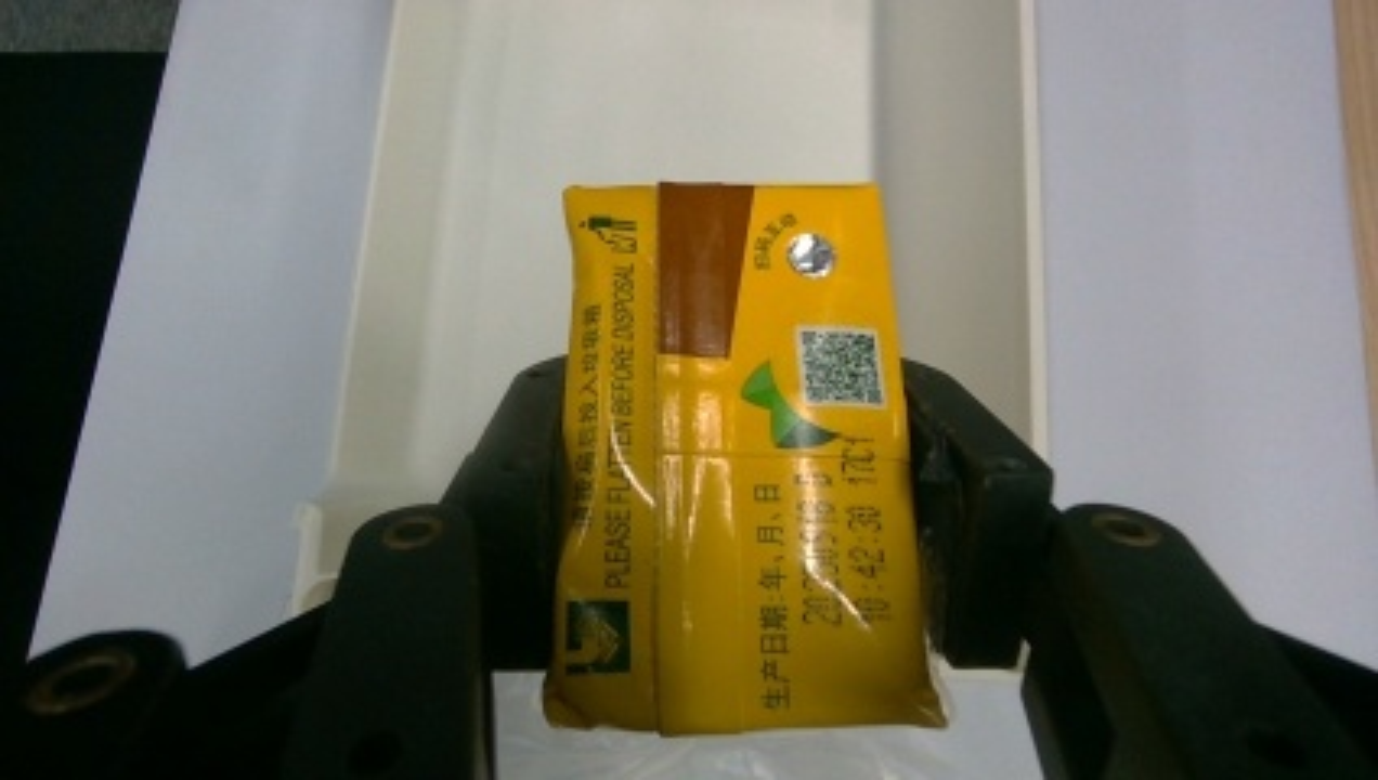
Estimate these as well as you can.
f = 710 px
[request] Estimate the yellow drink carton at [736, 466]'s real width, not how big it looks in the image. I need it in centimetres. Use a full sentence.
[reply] The yellow drink carton at [736, 466] has a width of 3.9 centimetres.
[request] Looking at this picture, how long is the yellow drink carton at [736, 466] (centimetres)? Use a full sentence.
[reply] The longest measurement of the yellow drink carton at [736, 466] is around 6.3 centimetres.
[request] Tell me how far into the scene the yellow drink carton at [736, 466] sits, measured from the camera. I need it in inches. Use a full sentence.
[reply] Along the camera's viewing axis, the yellow drink carton at [736, 466] is 3.2 inches out.
